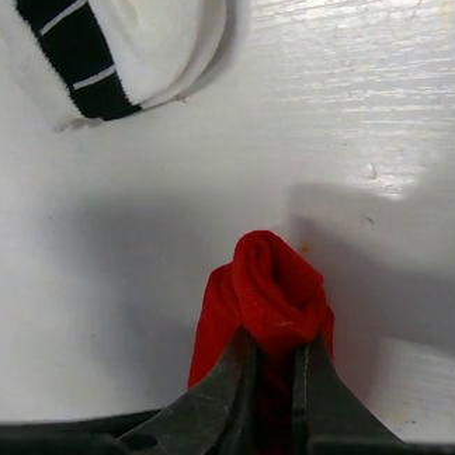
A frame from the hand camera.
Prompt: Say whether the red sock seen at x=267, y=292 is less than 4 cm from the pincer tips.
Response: Yes.

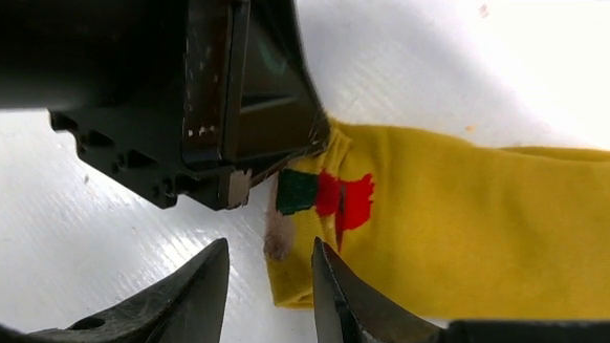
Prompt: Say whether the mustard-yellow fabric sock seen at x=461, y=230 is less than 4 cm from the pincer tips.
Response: No.

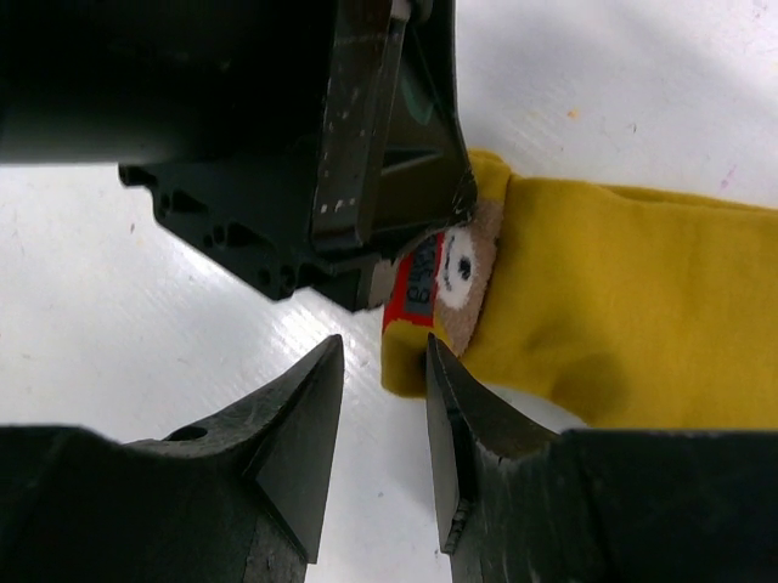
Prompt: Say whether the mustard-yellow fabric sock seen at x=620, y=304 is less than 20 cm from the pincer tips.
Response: Yes.

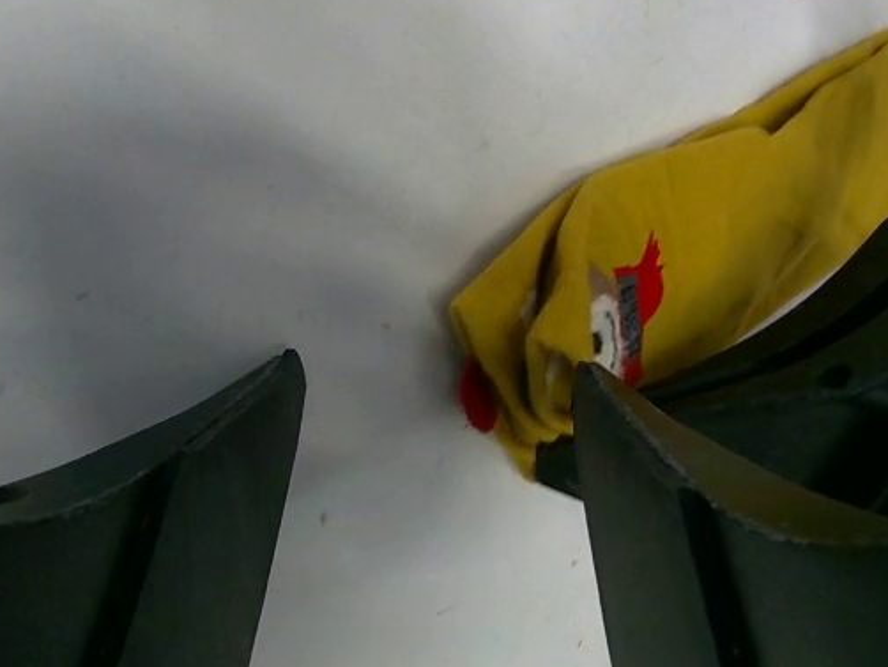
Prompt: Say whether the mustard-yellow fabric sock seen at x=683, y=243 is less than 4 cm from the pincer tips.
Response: No.

